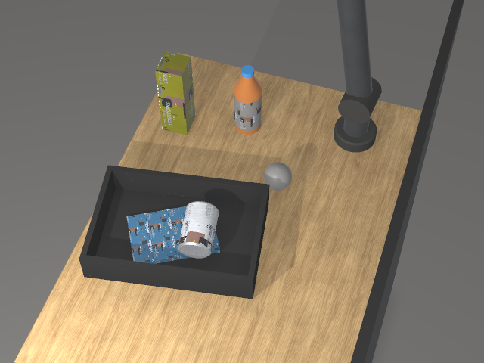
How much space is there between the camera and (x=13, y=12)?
3.842 metres

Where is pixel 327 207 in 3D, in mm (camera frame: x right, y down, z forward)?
(202, 61, 2101)

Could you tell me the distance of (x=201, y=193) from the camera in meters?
2.100

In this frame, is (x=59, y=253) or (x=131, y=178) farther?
(x=59, y=253)

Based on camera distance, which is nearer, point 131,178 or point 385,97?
point 131,178

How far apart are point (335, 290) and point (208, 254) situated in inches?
11.45

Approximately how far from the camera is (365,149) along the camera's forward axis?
7.195 ft

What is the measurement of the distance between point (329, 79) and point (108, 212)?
1.707 meters

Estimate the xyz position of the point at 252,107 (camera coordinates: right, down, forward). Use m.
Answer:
(0.025, -0.179, 2.155)

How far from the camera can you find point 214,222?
199.7 cm

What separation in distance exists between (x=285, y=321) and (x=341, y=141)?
50.0 cm

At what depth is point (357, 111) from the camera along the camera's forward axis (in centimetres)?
208.7

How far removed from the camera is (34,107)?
3.515 metres

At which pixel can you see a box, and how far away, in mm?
(175, 92), 2118 mm

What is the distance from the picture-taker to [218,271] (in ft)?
6.551

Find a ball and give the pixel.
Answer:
[277, 176]

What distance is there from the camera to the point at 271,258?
6.625 feet

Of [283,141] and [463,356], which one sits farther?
[463,356]

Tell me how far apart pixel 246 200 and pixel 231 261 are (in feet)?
0.529
